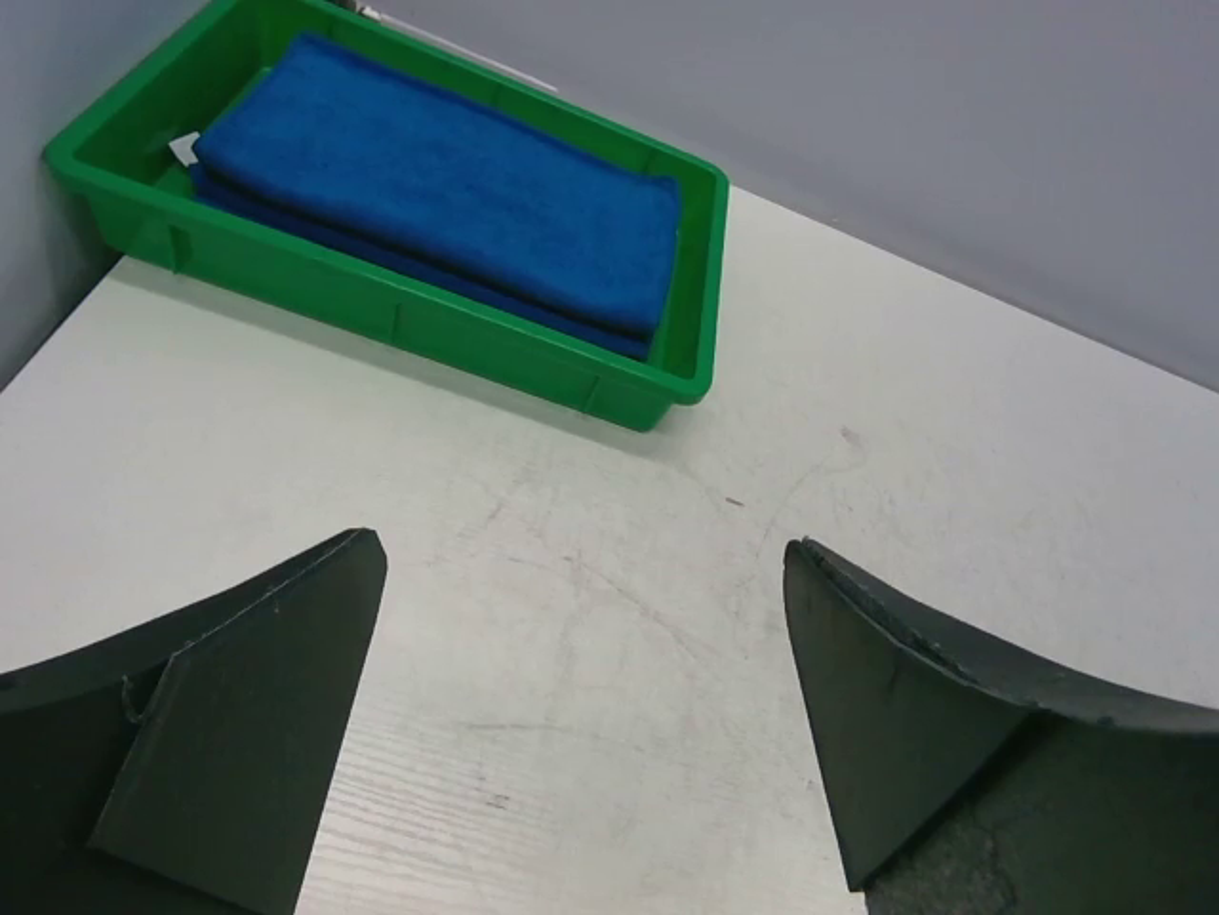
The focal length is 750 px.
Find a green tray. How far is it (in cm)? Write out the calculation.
Position in the image: (111, 157)
Edge pixels: (110, 88), (717, 298)
Apparent size = √((717 - 110)² + (298 - 88)²) = 642 px
Physical size ≈ 37.7 cm
Depth = focal length × physical size / apparent size = 750 × 37.7 / 642 = 44.0 cm
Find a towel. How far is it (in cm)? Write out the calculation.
Position in the image: (362, 153)
Edge pixels: (233, 108), (671, 269)
Apparent size = √((671 - 233)² + (269 - 108)²) = 467 px
Physical size ≈ 29.3 cm
Depth = focal length × physical size / apparent size = 750 × 29.3 / 467 = 47.1 cm
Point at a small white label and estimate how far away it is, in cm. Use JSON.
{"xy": [183, 147], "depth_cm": 46.1}
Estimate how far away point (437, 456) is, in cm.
42.2
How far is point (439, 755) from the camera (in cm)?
33.7
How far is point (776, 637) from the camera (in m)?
0.431
